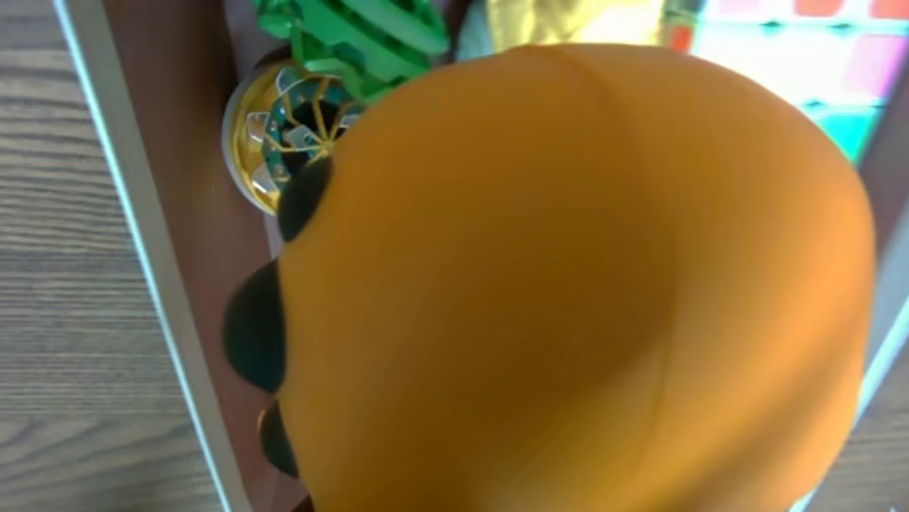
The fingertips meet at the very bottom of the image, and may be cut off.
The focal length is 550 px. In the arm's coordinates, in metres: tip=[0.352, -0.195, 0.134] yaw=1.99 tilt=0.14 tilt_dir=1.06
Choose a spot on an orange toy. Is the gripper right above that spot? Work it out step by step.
Orange toy: at (573, 274)
Where the gripper would land: (427, 198)
Gap right in the image ≈ 0.012 m
Gap up in the image ≈ 0.051 m, ignoring height (the point only appears below the landing spot because of the viewpoint)
Image right, in the arm's axes = (cos(yaw), sin(yaw)) = (cos(1.99), sin(1.99)) = (-0.407, 0.913)
Image up, in the arm's axes = (-sin(yaw), cos(yaw)) = (-0.913, -0.407)
Move = gap right × image right + gap up × image up = 0.012 × (-0.407, 0.913) + 0.051 × (-0.913, -0.407) = (-0.051, -0.010) m
New position = tip + move = (0.352, -0.195) + (-0.051, -0.010) = (0.301, -0.205) m
Length of the move = √((-0.051)² + (-0.010)²) = 0.052 m
Lined up (within 0.02 m)? 0.052 ≥ 0.02, so no
